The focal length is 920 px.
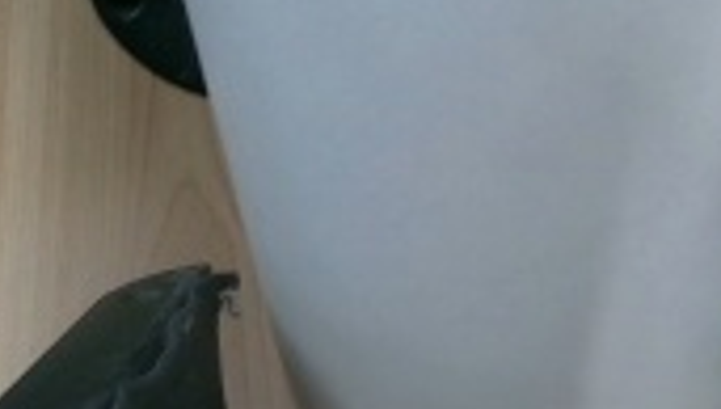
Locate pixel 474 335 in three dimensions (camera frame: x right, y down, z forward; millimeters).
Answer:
(11, 13, 88)

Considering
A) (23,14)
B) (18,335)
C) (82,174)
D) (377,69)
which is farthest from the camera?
(23,14)

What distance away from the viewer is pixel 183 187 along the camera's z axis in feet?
0.748

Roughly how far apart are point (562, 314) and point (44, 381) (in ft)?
0.151

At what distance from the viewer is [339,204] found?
8.7 cm

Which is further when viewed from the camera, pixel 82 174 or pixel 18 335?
pixel 82 174

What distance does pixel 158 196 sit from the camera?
0.228m

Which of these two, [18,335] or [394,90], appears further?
[18,335]

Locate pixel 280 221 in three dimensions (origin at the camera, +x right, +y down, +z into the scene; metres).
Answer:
(-0.008, 0.002, 0.094)

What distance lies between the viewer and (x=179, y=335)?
3.39 inches

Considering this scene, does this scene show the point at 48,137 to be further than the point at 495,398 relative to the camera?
Yes

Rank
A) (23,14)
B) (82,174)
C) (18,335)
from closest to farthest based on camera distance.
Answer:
(18,335) → (82,174) → (23,14)

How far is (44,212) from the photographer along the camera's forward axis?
0.762ft

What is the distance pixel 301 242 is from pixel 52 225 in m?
0.152

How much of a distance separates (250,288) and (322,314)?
11.6 centimetres

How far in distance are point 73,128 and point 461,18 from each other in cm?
19.0

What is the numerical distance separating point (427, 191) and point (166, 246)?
146 millimetres

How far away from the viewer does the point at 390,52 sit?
7.8 cm

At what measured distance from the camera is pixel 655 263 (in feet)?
0.279

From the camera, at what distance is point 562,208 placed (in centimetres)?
8.1

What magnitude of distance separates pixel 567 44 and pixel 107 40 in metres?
0.207

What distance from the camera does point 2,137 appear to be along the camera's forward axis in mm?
249

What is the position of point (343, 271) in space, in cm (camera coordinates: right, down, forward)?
(-0.1, 0.7, 9.1)
